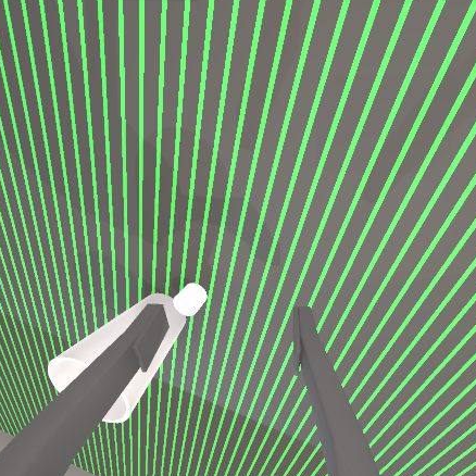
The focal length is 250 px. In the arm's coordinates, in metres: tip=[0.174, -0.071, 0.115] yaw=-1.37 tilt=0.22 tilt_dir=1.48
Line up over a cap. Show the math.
Cap: at (190, 299)
Where the gripper would land: (257, 270)
Offset right in the picture: about -0.054 m
Offset up in the picture: about -0.026 m
Picture right, in the arm's axes = (cos(yaw), sin(yaw)) = (cos(-1.37), sin(-1.37)) = (0.199, -0.980)
Picture up, in the arm's axes = (-sin(yaw), cos(yaw)) = (0.980, 0.199)
Move = offset right * picture right + offset up * picture up = -0.054 * (0.199, -0.980) + (-0.026) * (0.980, 0.199) = (-0.036, 0.048) m
New position = tip + move = (0.174, -0.071) + (-0.036, 0.048) = (0.138, -0.023) m
Distance to move = sqrt((-0.036)^2 + 0.048^2) = 0.060 m
Lined up to begin with (within 0.02 m)? 0.060 >= 0.02, so no
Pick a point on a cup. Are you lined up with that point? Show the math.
Cup: at (105, 338)
Where the gripper would land: (257, 270)
Offset right in the picture: about -0.094 m
Offset up in the picture: about -0.033 m
Picture right, in the arm's axes = (cos(yaw), sin(yaw)) = (cos(-1.37), sin(-1.37)) = (0.199, -0.980)
Picture up, in the arm's axes = (-sin(yaw), cos(yaw)) = (0.980, 0.199)
Move = offset right * picture right + offset up * picture up = -0.094 * (0.199, -0.980) + (-0.033) * (0.980, 0.199) = (-0.051, 0.086) m
New position = tip + move = (0.174, -0.071) + (-0.051, 0.086) = (0.123, 0.015) m
Distance to move = sqrt((-0.051)^2 + 0.086^2) = 0.100 m
Lined up (within 0.02 m)? 0.100 >= 0.02, so no
